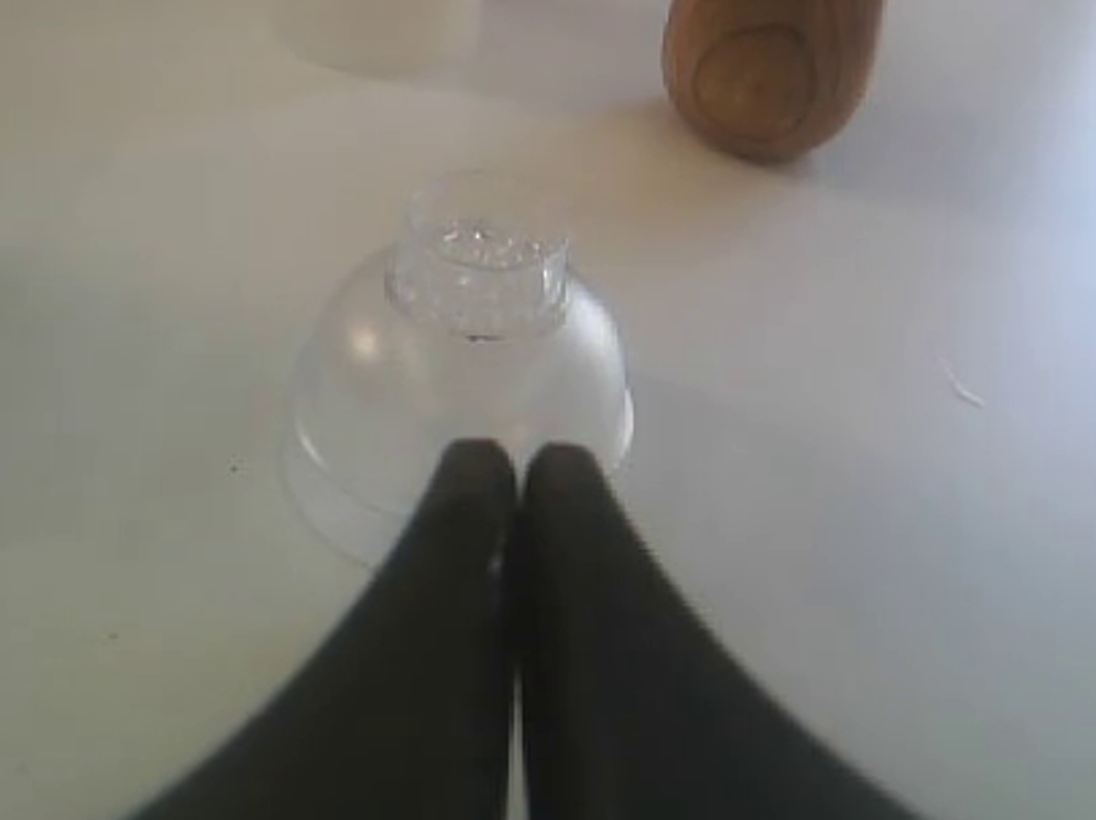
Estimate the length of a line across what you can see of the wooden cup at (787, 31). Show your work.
Actual size ≈ 7.0 cm
Endpoints: (675, 3), (875, 53)
Size in the image = √((875 - 675)² + (53 - 3)²) = 206 px
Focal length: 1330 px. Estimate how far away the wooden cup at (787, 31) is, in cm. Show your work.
Depth = focal length × actual size / size in the image = 1330 × 7.0 / 206 = 45.2 cm
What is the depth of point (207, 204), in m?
0.426
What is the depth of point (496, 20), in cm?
55.9
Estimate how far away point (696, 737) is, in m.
0.073
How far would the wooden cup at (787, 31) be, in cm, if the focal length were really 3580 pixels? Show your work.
Depth = focal length × actual size / size in the image = 3580 × 7.0 / 206 = 121.7 cm
